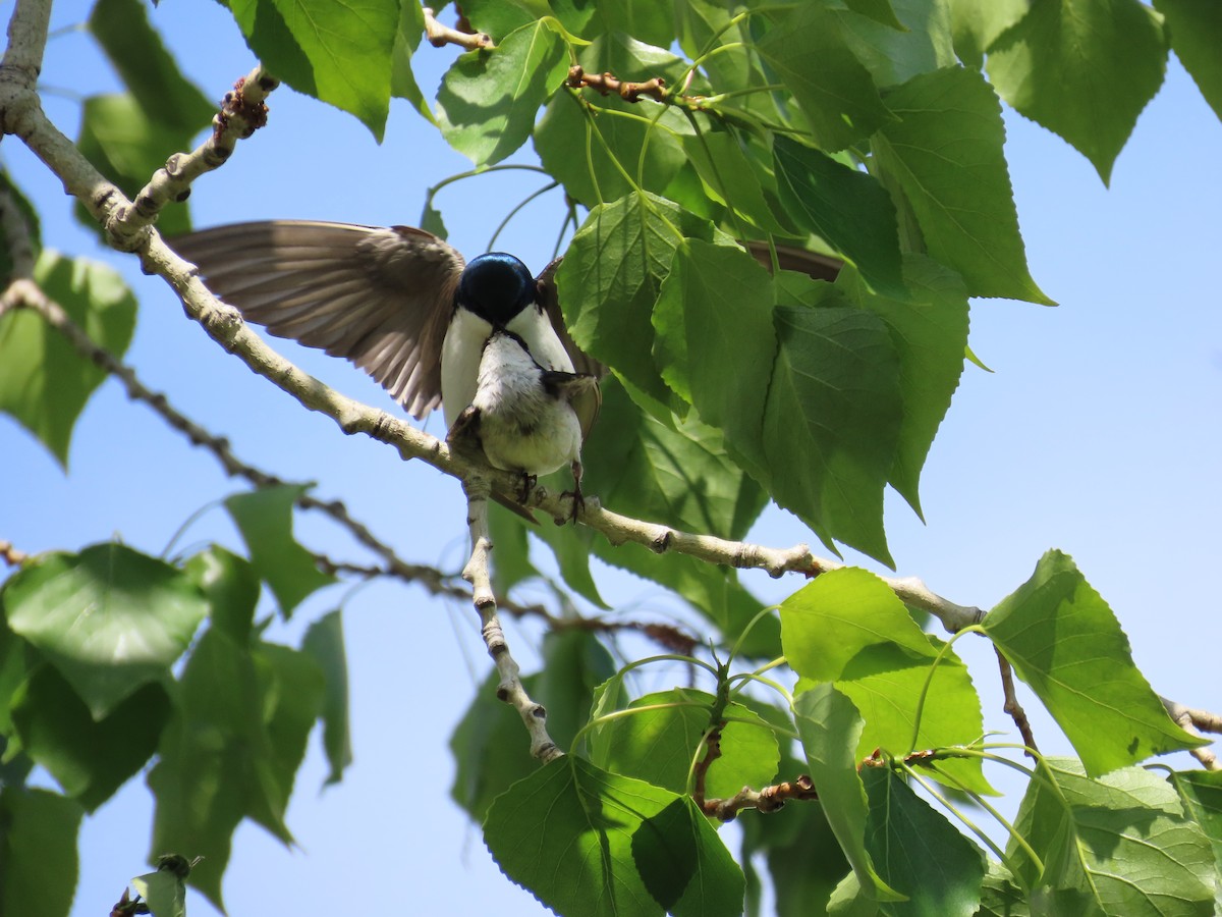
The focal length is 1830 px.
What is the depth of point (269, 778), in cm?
78.3
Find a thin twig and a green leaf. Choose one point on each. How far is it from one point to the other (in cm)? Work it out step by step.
Thin twig: pixel (494, 624), depth ≈ 54.7 cm
Green leaf: pixel (833, 421), depth ≈ 51.5 cm
Offset across the image ≈ 11.5 cm
Depth offset = 54.7 - 51.5 = 3.2 cm
Total distance = sqrt(offset across the image^2 + depth offset^2) = sqrt(11.5^2 + 3.2^2) = 11.9 cm
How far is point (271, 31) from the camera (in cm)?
50.6
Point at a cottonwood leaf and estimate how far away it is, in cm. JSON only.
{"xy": [958, 179], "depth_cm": 53.8}
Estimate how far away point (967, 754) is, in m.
0.52
